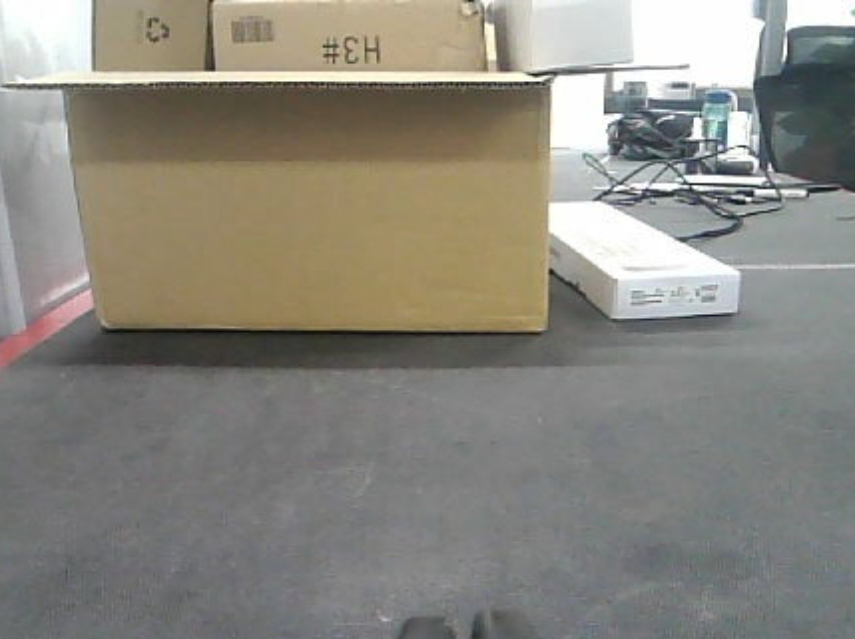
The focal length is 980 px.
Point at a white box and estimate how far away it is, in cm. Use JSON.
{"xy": [541, 34], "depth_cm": 81.9}
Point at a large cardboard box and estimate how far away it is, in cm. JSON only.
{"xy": [254, 200], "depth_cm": 92.5}
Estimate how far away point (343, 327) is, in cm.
97.9
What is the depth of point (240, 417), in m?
0.75
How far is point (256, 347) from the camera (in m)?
0.94
